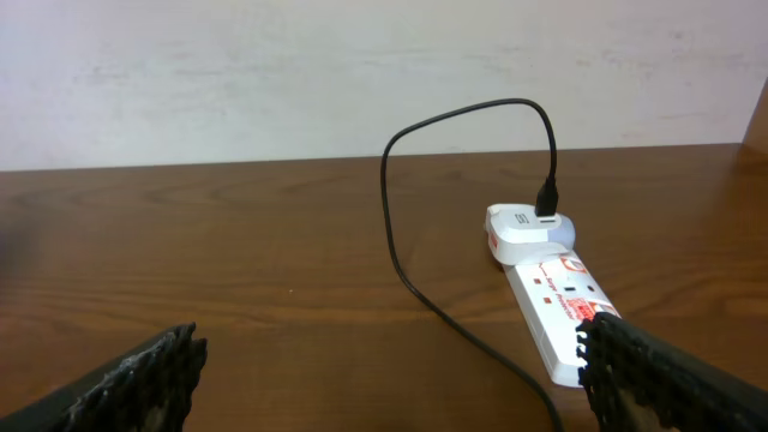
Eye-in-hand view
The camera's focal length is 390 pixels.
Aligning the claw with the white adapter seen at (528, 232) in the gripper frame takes 129mm right and 86mm down.
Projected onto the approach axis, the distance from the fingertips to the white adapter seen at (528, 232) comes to 235mm.
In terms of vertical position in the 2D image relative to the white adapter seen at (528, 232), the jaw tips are further down.
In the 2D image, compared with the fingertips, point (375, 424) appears lower.
